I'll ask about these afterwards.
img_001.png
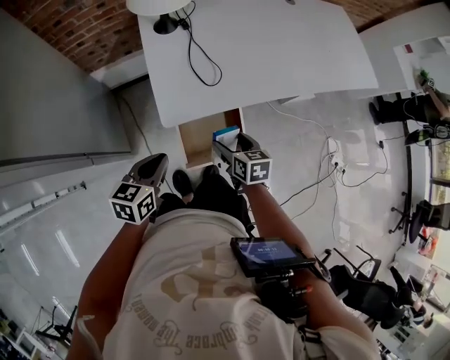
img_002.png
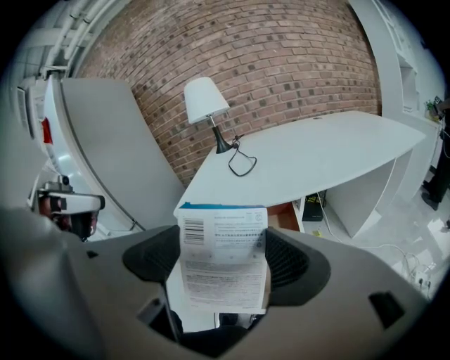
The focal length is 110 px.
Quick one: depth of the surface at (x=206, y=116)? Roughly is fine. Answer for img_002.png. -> In camera coordinates, the surface at (x=206, y=116) has a depth of 49 centimetres.
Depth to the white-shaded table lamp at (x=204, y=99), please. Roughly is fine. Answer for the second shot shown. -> Measured from the camera, the white-shaded table lamp at (x=204, y=99) is 40 centimetres away.
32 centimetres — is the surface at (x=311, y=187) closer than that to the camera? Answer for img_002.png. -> yes
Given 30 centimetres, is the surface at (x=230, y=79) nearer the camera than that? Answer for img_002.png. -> no
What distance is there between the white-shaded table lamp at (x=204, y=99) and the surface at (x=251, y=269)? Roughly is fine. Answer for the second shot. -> Straight-line distance, the white-shaded table lamp at (x=204, y=99) to the surface at (x=251, y=269): 54 centimetres.
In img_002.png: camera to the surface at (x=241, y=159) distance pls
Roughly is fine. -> The depth of the surface at (x=241, y=159) is 40 centimetres.
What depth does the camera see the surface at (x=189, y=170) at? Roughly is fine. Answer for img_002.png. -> The surface at (x=189, y=170) sits 91 centimetres from the camera.
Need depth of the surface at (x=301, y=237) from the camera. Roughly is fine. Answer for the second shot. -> The range from the camera to the surface at (x=301, y=237) is 5 centimetres.
